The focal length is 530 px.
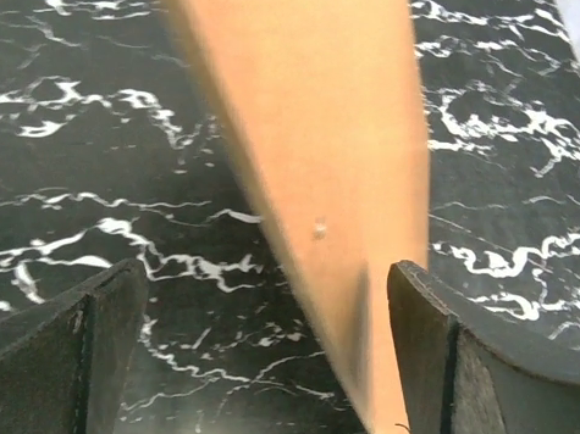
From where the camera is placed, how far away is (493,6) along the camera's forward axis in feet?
1.95

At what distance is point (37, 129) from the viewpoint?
0.37 m

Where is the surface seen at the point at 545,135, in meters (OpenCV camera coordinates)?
(0.264, -0.084, 0.543)

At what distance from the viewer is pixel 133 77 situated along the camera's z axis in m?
0.41

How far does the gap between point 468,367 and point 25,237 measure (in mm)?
314

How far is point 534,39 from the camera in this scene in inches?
23.46

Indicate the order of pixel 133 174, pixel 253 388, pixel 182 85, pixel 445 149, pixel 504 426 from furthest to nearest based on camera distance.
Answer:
pixel 445 149, pixel 182 85, pixel 133 174, pixel 253 388, pixel 504 426

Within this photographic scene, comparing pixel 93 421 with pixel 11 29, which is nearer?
pixel 93 421

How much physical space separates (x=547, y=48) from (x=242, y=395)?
51.4cm

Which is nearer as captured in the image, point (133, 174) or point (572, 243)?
point (133, 174)

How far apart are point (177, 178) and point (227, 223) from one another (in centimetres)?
5.0

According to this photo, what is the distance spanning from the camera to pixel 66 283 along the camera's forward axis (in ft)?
0.41

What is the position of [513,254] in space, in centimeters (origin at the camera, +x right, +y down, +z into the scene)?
(20.0, 3.3, 47.2)

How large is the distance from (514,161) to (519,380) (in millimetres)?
470

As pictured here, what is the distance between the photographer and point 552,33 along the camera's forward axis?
2.005 feet

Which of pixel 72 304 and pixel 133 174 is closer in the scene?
pixel 72 304

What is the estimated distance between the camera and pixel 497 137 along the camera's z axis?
1.703 feet

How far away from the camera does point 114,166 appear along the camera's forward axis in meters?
0.38

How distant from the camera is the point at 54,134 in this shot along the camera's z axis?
37.4 centimetres

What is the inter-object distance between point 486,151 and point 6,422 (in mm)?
486

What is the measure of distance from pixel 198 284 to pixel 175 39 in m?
0.21

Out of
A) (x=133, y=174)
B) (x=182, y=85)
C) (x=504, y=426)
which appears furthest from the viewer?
(x=182, y=85)

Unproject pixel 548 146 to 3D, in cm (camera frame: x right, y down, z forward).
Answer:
(26.6, -7.2, 53.9)
